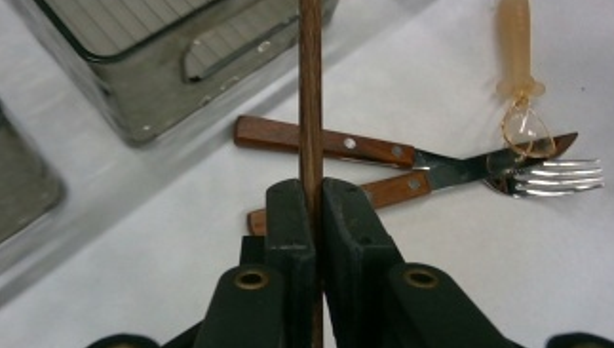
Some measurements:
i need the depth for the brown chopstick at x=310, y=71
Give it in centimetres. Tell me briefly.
The camera is separated from the brown chopstick at x=310, y=71 by 9.6 cm.
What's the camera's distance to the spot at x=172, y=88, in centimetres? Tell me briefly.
The estimated depth of the spot at x=172, y=88 from the camera is 18.3 cm.
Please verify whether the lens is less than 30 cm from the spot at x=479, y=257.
Yes
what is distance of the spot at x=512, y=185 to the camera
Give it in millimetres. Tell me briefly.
The depth of the spot at x=512, y=185 is 244 mm.
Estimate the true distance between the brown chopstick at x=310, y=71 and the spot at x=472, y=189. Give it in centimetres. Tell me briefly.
From the brown chopstick at x=310, y=71 to the spot at x=472, y=189 it is 17.6 cm.
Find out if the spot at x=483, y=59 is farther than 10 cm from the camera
Yes
